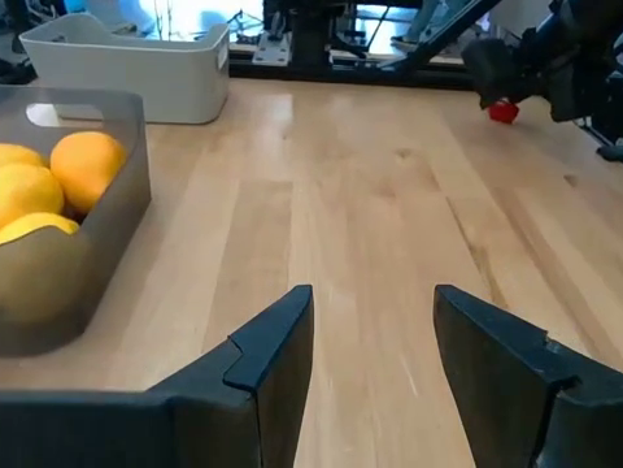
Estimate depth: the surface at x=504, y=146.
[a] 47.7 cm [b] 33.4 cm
[a] 47.7 cm
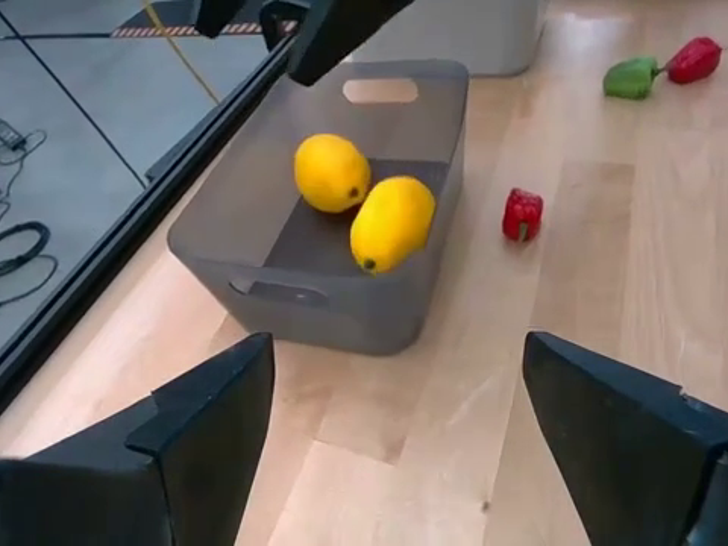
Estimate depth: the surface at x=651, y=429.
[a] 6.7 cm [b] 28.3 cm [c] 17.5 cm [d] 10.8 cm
[a] 6.7 cm
